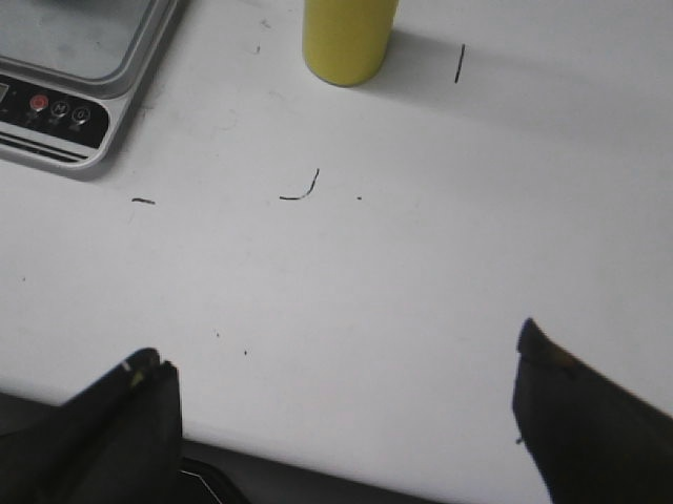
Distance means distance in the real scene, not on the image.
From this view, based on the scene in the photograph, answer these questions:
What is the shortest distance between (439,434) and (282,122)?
23.9cm

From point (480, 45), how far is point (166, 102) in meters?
0.251

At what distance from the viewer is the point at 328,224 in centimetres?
36.1

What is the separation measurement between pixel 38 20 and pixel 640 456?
1.332ft

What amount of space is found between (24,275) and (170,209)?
9.8 cm

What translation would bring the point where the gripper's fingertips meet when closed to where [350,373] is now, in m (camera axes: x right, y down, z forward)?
(0.008, 0.053, 0.211)

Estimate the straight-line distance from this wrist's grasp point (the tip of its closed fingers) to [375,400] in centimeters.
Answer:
21.9

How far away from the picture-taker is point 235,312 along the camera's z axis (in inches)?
13.16

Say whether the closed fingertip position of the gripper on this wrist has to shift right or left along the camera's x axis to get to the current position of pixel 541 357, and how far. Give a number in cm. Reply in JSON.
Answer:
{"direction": "right", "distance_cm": 3.7}

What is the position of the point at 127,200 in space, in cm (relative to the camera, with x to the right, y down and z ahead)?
(-13.9, -2.7, 35.2)

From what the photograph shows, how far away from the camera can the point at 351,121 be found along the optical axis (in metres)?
0.389

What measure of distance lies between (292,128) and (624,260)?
256 mm

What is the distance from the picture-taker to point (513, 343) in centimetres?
34.3

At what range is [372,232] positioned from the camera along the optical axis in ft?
1.187

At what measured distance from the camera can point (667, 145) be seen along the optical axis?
40.8 centimetres

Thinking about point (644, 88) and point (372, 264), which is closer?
point (372, 264)

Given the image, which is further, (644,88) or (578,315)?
(644,88)

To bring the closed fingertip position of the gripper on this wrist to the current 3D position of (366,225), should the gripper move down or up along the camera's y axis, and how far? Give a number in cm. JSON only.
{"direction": "up", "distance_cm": 4.2}

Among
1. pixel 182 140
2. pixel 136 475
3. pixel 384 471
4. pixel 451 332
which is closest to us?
pixel 136 475

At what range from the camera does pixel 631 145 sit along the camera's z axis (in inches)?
15.93

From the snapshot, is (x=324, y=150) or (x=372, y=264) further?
(x=324, y=150)

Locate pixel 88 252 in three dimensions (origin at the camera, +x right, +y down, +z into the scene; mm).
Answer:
(-158, 8, 338)

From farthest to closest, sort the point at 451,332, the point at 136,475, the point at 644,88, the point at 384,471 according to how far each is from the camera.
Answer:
the point at 644,88
the point at 451,332
the point at 384,471
the point at 136,475

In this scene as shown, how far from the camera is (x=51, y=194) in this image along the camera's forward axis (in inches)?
13.72

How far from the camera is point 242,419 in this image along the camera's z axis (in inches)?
12.31

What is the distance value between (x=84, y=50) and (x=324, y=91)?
0.166m

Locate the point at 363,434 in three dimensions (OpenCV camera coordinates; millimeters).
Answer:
(18, 118, 316)
